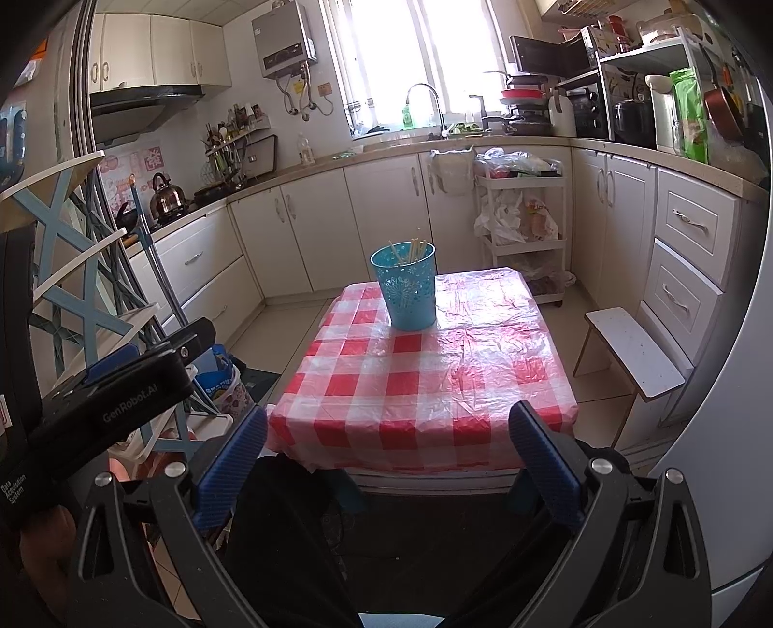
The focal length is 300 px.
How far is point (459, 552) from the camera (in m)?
0.556
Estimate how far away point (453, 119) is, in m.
1.565
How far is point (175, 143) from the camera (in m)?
1.443
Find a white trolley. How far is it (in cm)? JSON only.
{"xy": [522, 227], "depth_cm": 116.4}
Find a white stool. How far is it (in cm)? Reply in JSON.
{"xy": [633, 353], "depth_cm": 61.4}
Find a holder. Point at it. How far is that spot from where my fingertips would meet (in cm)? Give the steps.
Where the fingertips would meet: at (391, 405), depth ≈ 12.9 cm
Holder: at (407, 286), depth ≈ 57.0 cm
Ahead = object depth − fingertip depth = 57.0 − 12.9 = 44.1 cm
Right of the fingertips ≈ 3.5 cm
Down from the fingertips ≈ -10.7 cm
Distance = √(ahead² + right² + down²) = √(44.1² + 3.5² + (-10.7)²) = 45.5 cm
